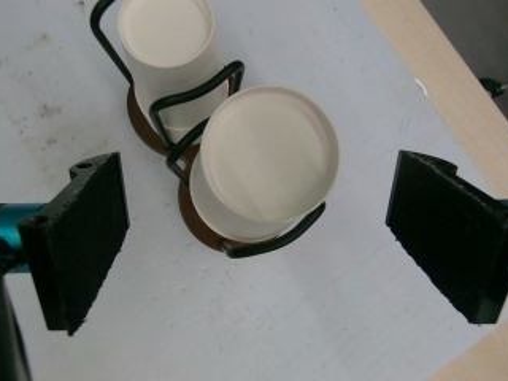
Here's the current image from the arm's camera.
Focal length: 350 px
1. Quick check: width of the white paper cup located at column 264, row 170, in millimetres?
63 mm
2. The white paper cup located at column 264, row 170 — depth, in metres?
0.159 m
